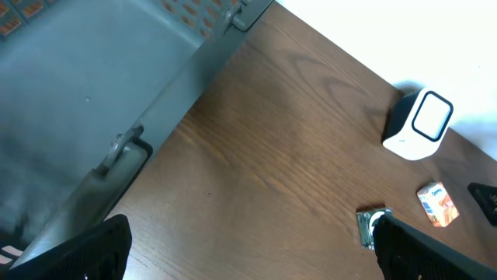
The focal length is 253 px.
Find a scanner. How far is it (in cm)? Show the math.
Position in the image: (419, 124)
Opposite edges: (401, 155), (434, 91)
Size in the image = sqrt((434 - 401)^2 + (155 - 91)^2) = 72 px
Actual size: about 13.6 cm
Distance from the camera = focal length * actual size / size in the image = 253 * 13.6 / 72 = 47.8 cm
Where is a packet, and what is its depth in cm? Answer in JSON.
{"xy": [437, 204], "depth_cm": 48.8}
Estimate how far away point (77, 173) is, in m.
0.342
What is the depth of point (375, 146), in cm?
51.3
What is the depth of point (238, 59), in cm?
45.8
